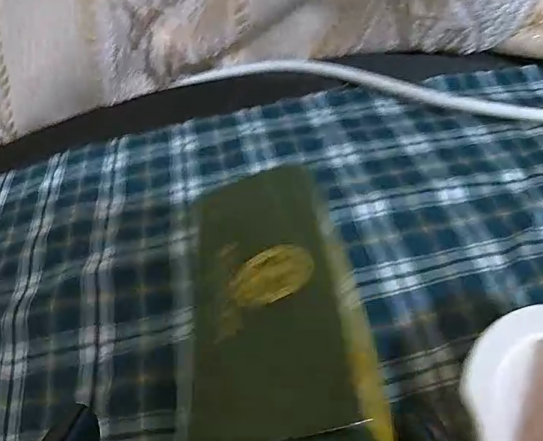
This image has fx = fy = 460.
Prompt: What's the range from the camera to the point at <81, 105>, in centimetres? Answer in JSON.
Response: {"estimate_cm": 28.0}

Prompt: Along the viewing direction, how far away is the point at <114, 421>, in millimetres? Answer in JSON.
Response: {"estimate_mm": 135}

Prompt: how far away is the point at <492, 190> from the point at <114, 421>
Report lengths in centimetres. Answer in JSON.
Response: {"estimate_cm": 18.3}

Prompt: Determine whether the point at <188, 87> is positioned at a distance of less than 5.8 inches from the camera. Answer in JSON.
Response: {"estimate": false}

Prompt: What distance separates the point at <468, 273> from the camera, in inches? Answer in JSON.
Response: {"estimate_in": 6.4}

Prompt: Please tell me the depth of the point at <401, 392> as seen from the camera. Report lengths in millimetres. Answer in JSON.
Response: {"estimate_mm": 134}

